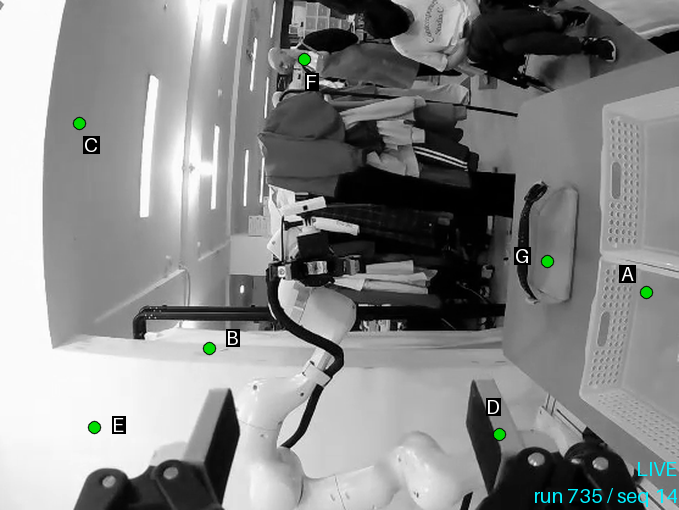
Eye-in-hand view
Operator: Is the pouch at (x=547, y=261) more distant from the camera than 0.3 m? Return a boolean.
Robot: True
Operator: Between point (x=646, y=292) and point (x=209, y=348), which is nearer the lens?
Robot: Point (x=646, y=292).
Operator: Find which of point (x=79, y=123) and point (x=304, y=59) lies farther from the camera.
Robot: Point (x=304, y=59).
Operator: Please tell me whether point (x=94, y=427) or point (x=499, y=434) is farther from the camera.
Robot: Point (x=94, y=427).
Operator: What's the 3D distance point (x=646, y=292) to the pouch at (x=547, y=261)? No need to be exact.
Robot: Around 0.2 m.
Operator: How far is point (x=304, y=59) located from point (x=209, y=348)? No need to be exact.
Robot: Around 2.1 m.
